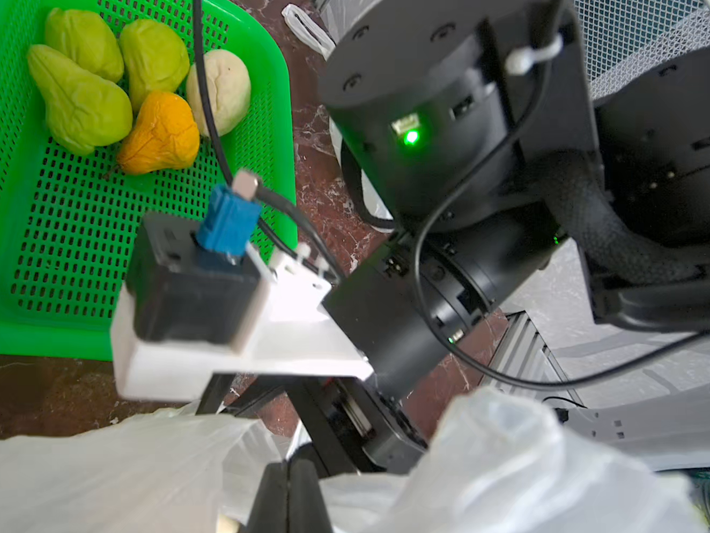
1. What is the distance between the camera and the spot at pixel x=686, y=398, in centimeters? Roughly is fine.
37
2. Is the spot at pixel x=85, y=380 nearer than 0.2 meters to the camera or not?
No.
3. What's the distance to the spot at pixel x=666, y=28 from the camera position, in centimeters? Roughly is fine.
50
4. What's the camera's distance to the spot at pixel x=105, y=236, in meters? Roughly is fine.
0.31
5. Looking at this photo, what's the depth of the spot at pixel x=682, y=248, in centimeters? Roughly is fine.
14
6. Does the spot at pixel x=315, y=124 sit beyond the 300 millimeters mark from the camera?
Yes.
